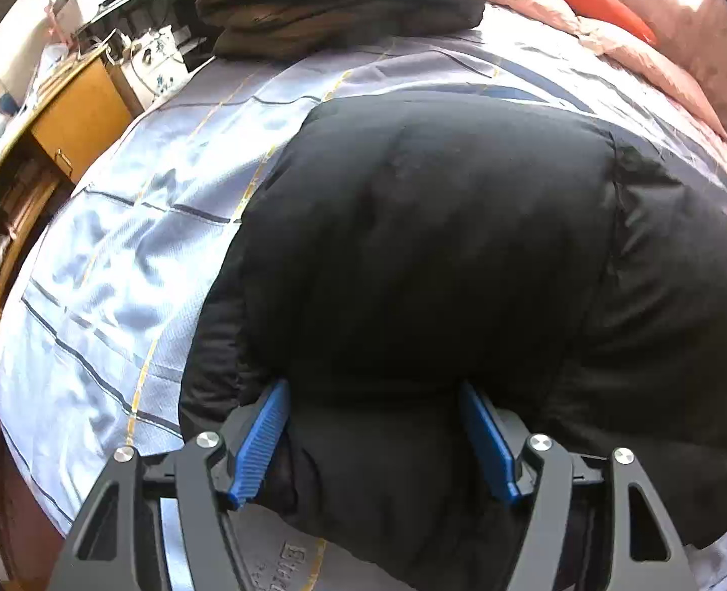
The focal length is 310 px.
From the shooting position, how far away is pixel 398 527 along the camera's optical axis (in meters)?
0.09

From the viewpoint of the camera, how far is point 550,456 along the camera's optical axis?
62 mm

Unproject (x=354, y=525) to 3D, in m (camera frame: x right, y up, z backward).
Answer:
(-0.004, -0.087, -0.095)

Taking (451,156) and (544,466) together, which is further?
(451,156)

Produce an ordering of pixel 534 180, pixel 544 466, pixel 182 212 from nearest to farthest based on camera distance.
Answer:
pixel 544 466
pixel 534 180
pixel 182 212

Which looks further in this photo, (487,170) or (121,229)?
(121,229)

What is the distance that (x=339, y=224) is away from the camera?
3.74 inches

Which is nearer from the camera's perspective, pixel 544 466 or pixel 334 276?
pixel 544 466

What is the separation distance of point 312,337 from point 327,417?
0.107 ft

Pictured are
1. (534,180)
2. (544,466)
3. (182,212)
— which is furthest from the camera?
(182,212)

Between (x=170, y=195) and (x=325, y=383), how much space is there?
0.23m

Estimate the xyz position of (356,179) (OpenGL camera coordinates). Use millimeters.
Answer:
(-2, 37, -96)

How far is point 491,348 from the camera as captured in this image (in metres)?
0.10

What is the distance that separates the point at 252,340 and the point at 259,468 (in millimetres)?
48

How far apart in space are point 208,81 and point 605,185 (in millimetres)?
462

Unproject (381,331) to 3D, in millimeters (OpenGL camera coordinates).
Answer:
(6, -11, -99)

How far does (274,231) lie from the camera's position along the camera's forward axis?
0.10 metres

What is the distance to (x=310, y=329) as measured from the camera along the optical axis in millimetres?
104

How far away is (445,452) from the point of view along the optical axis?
0.323ft

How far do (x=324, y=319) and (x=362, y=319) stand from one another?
0.01m

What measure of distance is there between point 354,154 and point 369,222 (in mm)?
26

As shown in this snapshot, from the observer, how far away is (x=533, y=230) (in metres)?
0.08

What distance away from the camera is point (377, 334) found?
0.326ft
